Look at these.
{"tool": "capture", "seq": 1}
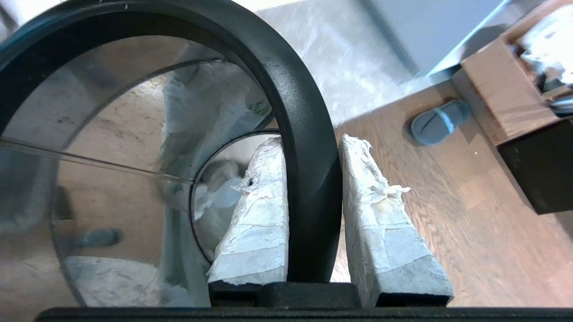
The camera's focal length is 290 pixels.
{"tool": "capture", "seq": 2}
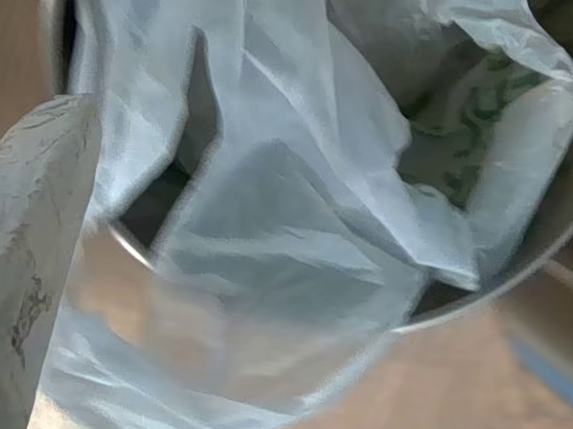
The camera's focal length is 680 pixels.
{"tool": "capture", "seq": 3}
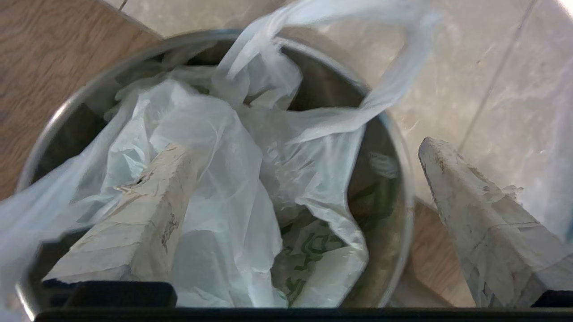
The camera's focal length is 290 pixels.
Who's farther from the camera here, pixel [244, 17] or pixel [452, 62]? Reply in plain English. When pixel [244, 17] and pixel [452, 62] are compared by camera distance, the farther is pixel [452, 62].
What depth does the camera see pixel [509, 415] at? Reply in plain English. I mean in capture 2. Pixel [509, 415] lies at roughly 63 centimetres from the camera.
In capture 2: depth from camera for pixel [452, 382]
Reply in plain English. Pixel [452, 382] is at a depth of 61 centimetres.
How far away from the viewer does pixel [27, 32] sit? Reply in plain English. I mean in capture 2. The depth of pixel [27, 32] is 45 centimetres.
